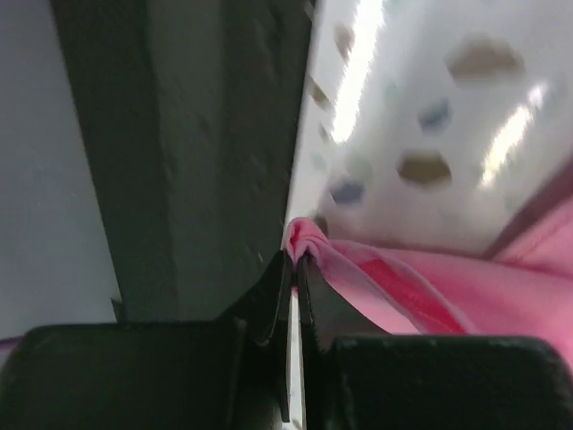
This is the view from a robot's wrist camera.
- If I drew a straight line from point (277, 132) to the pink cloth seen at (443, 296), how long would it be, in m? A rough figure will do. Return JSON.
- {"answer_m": 0.09}
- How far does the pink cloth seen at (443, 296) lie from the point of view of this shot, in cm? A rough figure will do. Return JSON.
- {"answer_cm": 15}
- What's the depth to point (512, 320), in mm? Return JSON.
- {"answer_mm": 136}
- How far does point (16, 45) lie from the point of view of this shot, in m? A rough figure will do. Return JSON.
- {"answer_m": 0.18}
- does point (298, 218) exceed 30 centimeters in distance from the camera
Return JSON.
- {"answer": false}
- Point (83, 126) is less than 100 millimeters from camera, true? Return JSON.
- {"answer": false}
